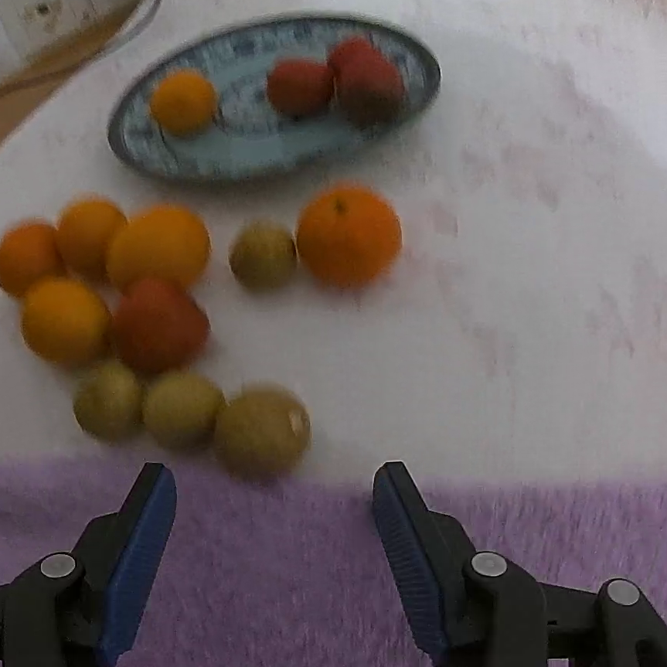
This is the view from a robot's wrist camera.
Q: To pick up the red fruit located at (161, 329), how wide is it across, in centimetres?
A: ~3.1 cm.
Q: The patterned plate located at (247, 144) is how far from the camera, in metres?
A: ~0.213 m.
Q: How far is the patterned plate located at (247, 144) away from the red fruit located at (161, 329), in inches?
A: ~4.6 in.
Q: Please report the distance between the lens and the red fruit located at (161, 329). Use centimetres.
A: ~14.4 cm.
